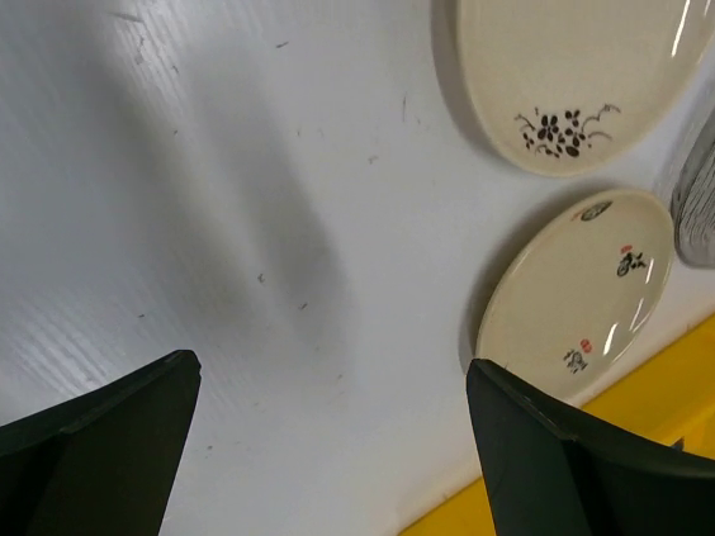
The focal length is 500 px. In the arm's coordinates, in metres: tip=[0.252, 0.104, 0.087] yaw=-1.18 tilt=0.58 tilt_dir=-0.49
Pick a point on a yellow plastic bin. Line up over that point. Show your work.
Yellow plastic bin: at (689, 398)
Spot straight below the gripper: (255, 267)
Offset right in the image ≈ 0.293 m
Offset up in the image ≈ -0.145 m
Image right, in the arm's axes = (cos(yaw), sin(yaw)) = (cos(-1.18), sin(-1.18)) = (0.381, -0.925)
Image up, in the arm's axes = (-sin(yaw), cos(yaw)) = (0.925, 0.381)
Move = offset right · image right + offset up · image up = 0.293 · (0.381, -0.925) + (-0.145) · (0.925, 0.381) = (-0.022, -0.326) m
Target = tip + move = (0.252, 0.104) + (-0.022, -0.326) = (0.230, -0.222) m
Length of the move = √((-0.022)² + (-0.326)²) = 0.327 m
Lined up before the move (within 0.02 m)? 0.327 ≥ 0.02, so no
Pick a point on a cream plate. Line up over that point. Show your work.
Cream plate: at (579, 292)
Spot straight below the gripper: (255, 267)
Offset right in the image ≈ 0.203 m
Offset up in the image ≈ -0.058 m
Image right, in the arm's axes = (cos(yaw), sin(yaw)) = (cos(-1.18), sin(-1.18)) = (0.381, -0.925)
Image up, in the arm's axes = (-sin(yaw), cos(yaw)) = (0.925, 0.381)
Move = offset right · image right + offset up · image up = 0.203 · (0.381, -0.925) + (-0.058) · (0.925, 0.381) = (0.024, -0.210) m
Target = tip + move = (0.252, 0.104) + (0.024, -0.210) = (0.276, -0.106) m
Length of the move = √(0.024² + (-0.210)²) = 0.211 m
Lined up before the move (within 0.02 m)? 0.211 ≥ 0.02, so no
